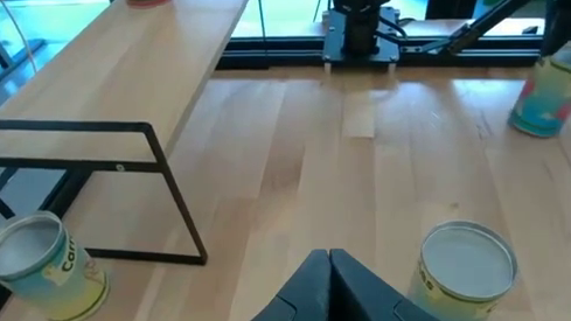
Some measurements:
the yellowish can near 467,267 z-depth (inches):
11
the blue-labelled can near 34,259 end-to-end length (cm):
11
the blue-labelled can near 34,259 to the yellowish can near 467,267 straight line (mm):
352
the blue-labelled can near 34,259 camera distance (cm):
32
